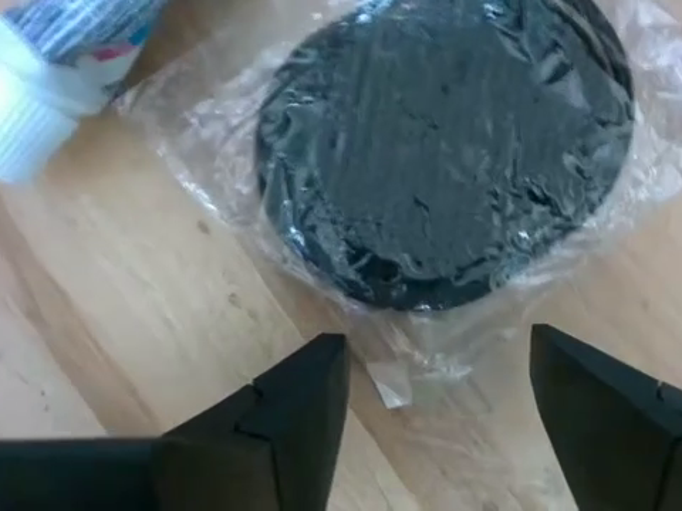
### Calculate the tool-frame translation, excluding approach, that aligns the gripper with the tube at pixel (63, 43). Report lengths in inches. Count right and up as positive.
[-2.8, 2.5]

